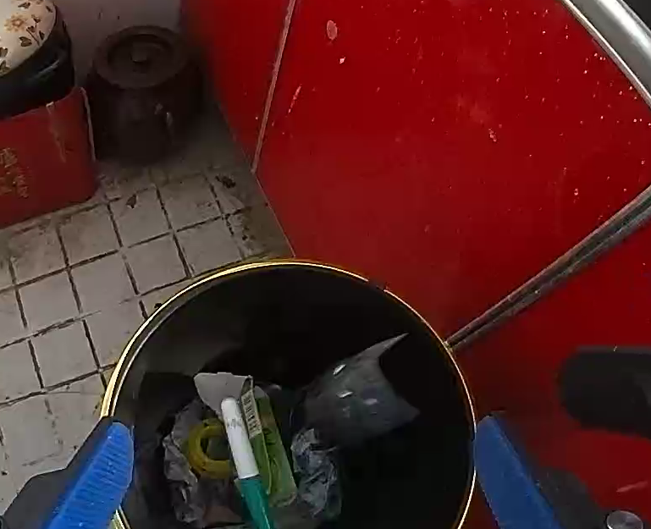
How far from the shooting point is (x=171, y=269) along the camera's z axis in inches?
34.16

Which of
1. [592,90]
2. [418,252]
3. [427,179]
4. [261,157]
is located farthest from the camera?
[261,157]

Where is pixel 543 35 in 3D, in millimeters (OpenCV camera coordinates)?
(134, -140, 275)

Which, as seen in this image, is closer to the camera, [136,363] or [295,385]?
[136,363]

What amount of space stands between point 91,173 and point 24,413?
0.425m

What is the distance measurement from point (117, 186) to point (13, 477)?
55.2cm

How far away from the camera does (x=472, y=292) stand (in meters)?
0.431

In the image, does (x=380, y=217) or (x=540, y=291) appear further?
(x=380, y=217)

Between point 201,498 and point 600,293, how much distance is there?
1.275 feet

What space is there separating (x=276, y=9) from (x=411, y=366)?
0.446 m

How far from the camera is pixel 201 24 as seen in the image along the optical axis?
0.828 meters

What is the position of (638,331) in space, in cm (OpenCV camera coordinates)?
(19.7, 4.0, 28.1)

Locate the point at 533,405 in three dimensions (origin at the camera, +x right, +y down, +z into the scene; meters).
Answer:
(0.174, 0.116, 0.397)

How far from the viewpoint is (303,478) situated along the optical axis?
18.41 inches

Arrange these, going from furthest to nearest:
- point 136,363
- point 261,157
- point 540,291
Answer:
1. point 261,157
2. point 540,291
3. point 136,363

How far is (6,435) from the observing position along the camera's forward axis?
0.676m

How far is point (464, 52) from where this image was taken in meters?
0.343

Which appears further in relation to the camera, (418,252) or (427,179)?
(418,252)

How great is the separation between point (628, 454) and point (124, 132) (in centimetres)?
84.3

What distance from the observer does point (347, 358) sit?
1.468 ft

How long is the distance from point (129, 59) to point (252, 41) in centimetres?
26.8

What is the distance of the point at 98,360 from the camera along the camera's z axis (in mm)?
770

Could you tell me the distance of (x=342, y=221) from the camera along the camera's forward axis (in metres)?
0.607
